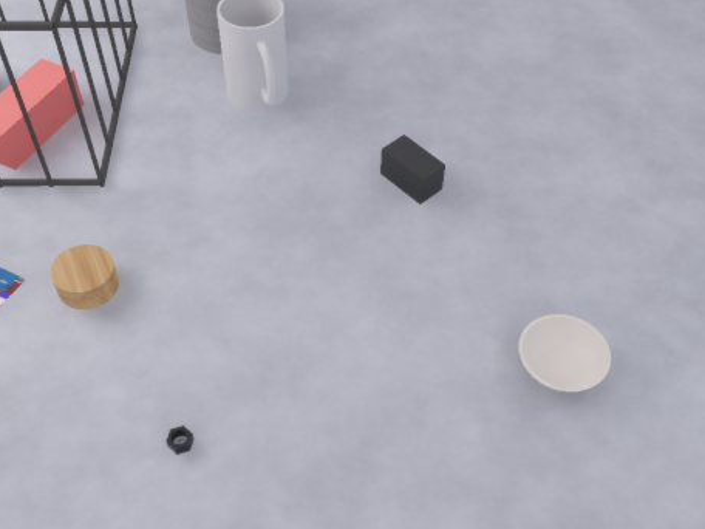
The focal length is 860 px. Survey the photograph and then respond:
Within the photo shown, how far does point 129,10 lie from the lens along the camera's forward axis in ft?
3.585

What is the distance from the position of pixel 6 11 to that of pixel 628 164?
76.8cm

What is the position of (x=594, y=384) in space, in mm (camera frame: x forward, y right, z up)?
(732, 207, -102)

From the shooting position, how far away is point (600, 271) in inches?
33.07

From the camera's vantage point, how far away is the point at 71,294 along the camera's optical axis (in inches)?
30.90

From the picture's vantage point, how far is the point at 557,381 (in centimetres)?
75.5

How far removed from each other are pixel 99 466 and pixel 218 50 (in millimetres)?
537

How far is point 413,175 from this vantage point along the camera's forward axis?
0.873 meters

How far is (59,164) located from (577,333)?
21.94 inches

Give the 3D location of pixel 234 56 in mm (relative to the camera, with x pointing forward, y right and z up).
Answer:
(927, -125, 220)

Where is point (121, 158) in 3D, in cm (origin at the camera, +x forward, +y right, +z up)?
(92.7, -24.5, 11.2)

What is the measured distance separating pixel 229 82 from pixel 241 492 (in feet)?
1.557

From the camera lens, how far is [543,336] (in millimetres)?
779

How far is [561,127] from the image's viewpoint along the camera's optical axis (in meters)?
0.970

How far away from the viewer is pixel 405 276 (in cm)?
83.3

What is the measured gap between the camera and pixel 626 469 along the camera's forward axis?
2.320 ft

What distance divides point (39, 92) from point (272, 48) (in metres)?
0.248
